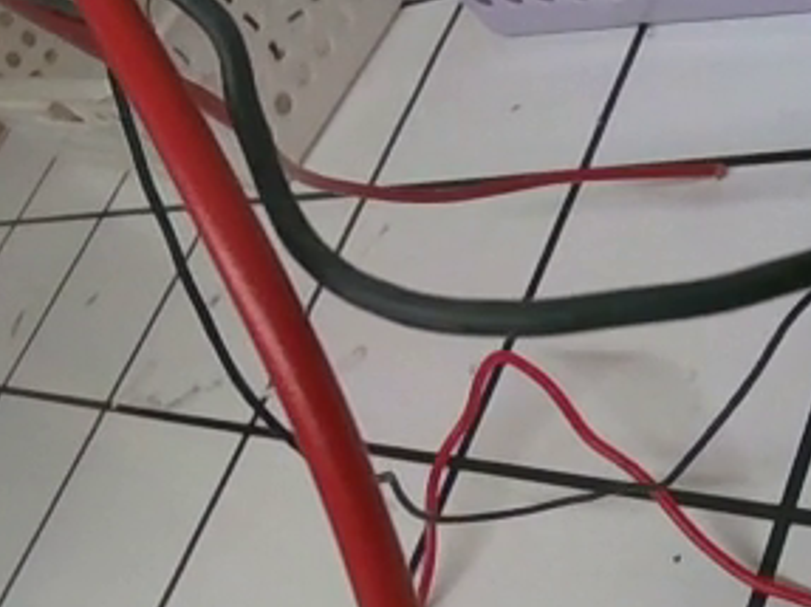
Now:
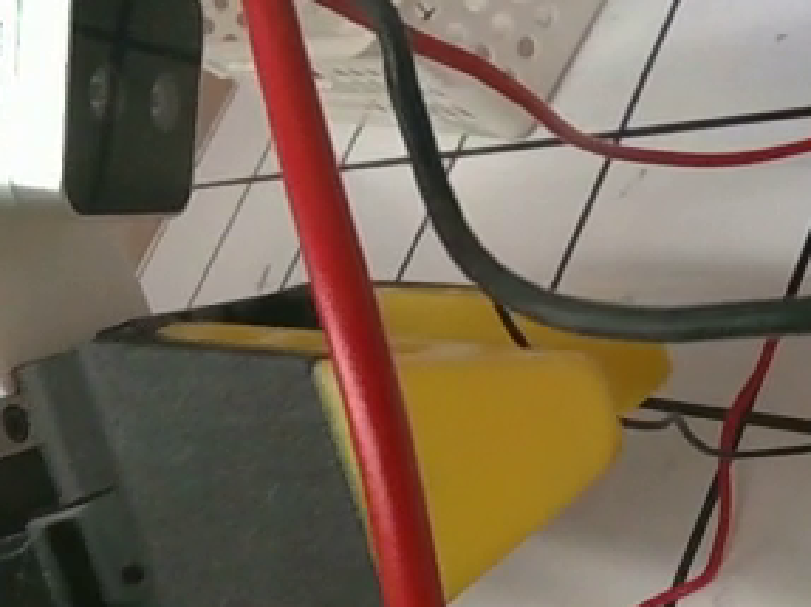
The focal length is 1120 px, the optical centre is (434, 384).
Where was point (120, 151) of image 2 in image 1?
moved
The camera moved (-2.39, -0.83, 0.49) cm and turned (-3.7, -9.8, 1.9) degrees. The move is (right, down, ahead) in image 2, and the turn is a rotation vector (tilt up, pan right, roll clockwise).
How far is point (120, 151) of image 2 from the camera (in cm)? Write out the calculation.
Same point in image 1: it moved, so can't triangulate
Depth ≈ 19.1 cm
